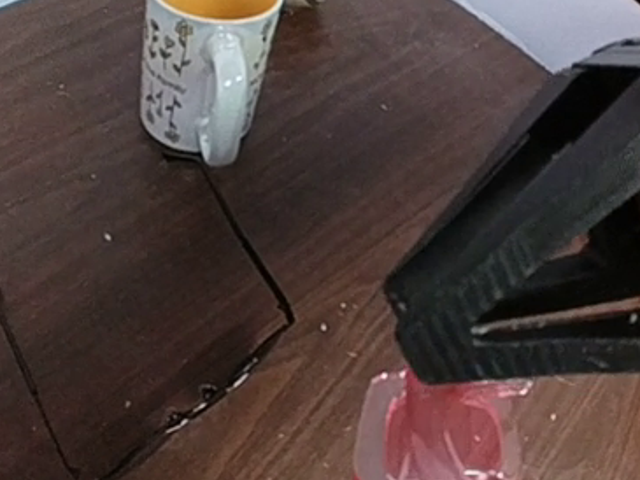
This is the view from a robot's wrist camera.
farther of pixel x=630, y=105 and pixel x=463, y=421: Pixel x=463, y=421.
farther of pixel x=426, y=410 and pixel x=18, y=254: Pixel x=18, y=254.
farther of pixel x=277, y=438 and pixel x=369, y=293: Pixel x=369, y=293.
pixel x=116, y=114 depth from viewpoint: 43.3 centimetres.
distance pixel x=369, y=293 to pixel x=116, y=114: 23.5 centimetres.
